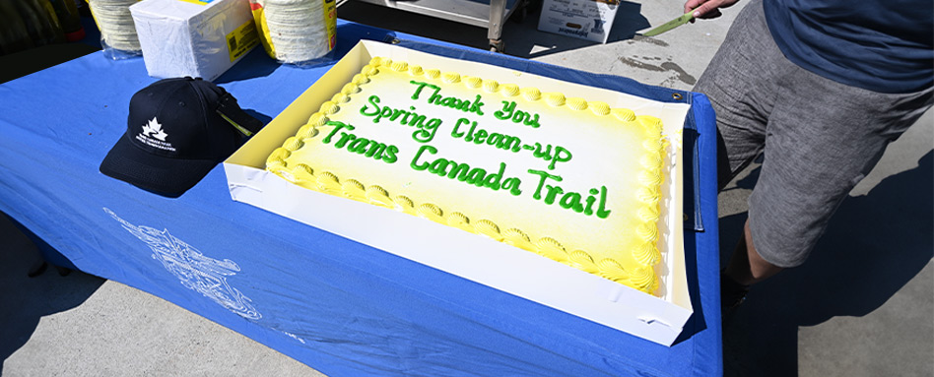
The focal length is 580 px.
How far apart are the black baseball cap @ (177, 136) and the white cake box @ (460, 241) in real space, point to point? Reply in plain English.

Around 19.6 in, point to point.

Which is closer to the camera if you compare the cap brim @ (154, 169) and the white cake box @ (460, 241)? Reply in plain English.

The white cake box is nearer.

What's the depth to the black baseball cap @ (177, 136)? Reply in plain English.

Depth: 36.0 in.

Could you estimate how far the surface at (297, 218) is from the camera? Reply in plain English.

Maybe 34.8 in.

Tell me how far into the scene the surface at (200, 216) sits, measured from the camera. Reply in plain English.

I'd estimate 35.8 in.

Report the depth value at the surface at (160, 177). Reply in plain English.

Looks like 35.8 in.

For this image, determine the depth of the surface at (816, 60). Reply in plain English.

Roughly 38.3 in from the viewpoint.

